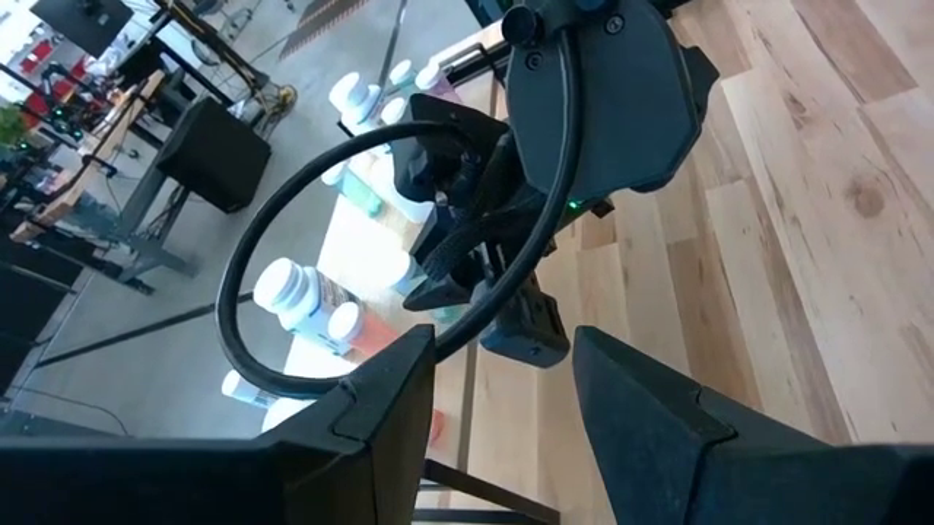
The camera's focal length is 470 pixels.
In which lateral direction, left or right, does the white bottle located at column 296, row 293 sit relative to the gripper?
Pretty sure it's left.

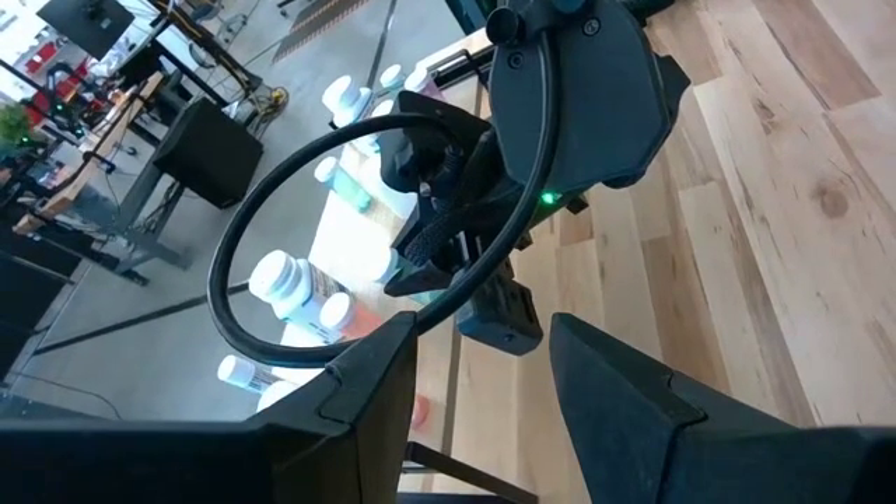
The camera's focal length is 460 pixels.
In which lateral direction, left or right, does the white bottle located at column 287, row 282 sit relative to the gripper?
Pretty sure it's left.

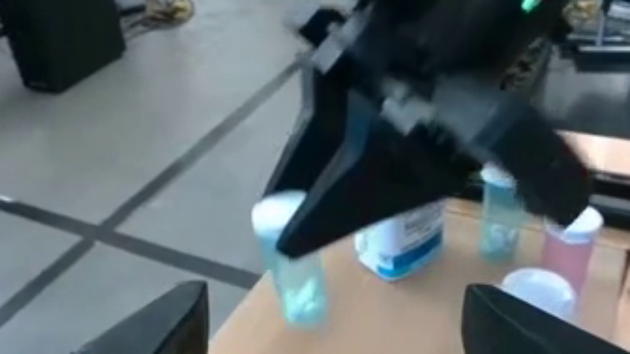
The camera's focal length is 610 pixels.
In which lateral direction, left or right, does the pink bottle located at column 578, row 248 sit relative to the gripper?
Pretty sure it's right.

